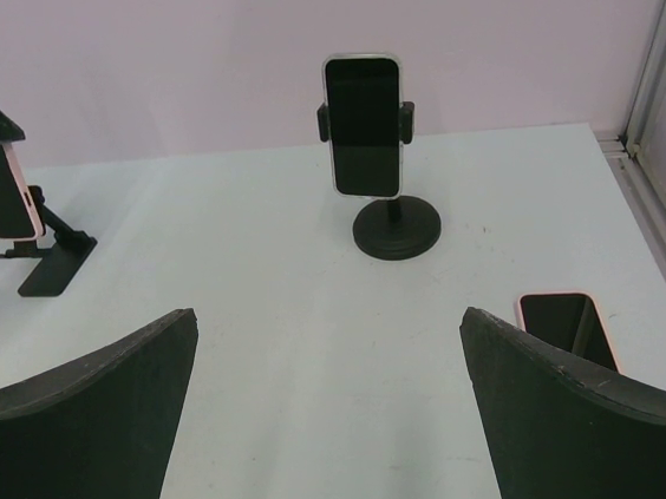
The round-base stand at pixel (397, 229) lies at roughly 57 centimetres from the camera.
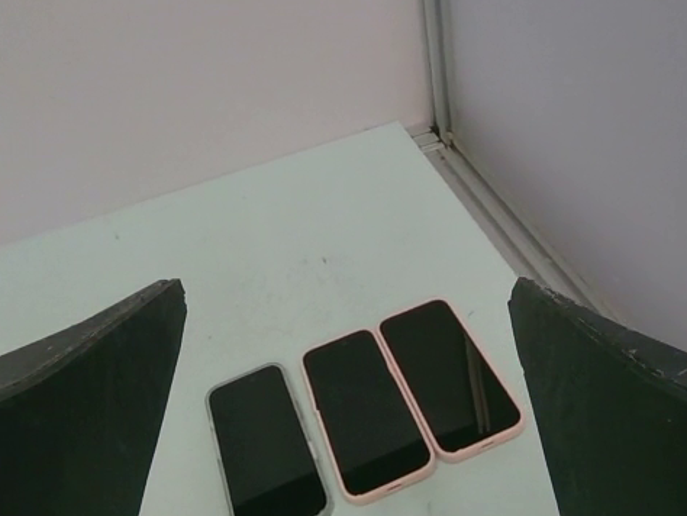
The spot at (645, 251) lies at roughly 48 centimetres from the camera.
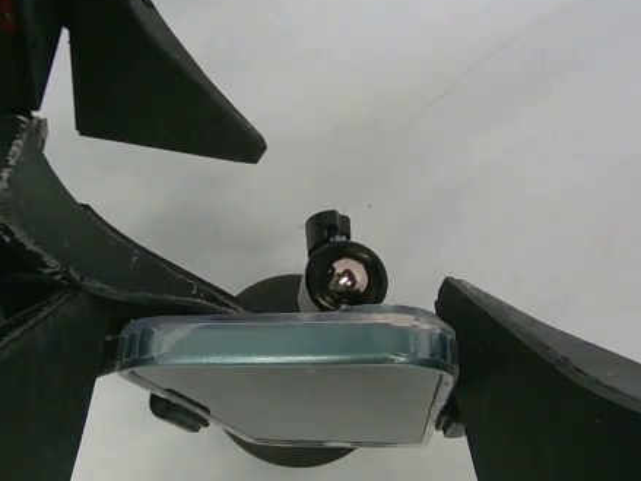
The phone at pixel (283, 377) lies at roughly 13 centimetres from the camera.
